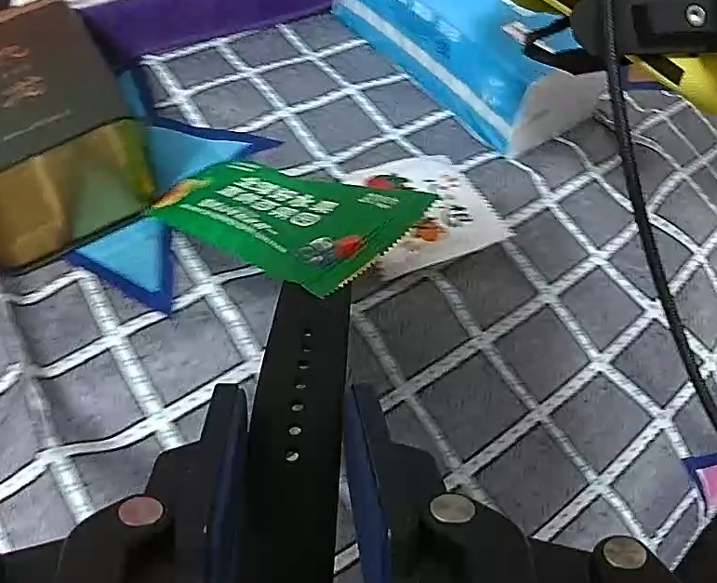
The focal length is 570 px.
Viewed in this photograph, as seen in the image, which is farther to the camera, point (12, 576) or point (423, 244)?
point (423, 244)

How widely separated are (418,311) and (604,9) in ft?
0.458

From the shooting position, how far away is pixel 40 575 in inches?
2.66

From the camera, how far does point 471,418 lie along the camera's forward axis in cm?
21.7

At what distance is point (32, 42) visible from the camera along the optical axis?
0.693 feet

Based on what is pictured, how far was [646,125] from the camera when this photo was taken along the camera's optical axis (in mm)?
307

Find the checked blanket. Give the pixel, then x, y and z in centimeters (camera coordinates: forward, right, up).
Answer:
(23,411), at (18.0, -12.1, -4.6)

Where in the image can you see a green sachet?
(293, 229)

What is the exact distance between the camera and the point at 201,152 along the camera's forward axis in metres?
0.266

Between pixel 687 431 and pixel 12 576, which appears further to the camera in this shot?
pixel 687 431

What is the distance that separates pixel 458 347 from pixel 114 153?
0.519ft

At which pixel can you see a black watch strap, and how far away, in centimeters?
[293, 411], 12.5 centimeters

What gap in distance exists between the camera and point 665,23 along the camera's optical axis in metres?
0.121

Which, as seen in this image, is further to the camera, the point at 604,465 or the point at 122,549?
the point at 604,465

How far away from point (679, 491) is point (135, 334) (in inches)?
9.29

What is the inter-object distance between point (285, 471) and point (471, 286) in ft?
0.490

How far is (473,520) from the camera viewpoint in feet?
0.261

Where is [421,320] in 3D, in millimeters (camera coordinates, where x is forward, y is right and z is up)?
(233, 26, -12)

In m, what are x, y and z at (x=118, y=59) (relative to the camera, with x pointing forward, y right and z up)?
(0.288, -0.136, 0.134)

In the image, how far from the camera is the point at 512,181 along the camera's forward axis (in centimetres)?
27.9
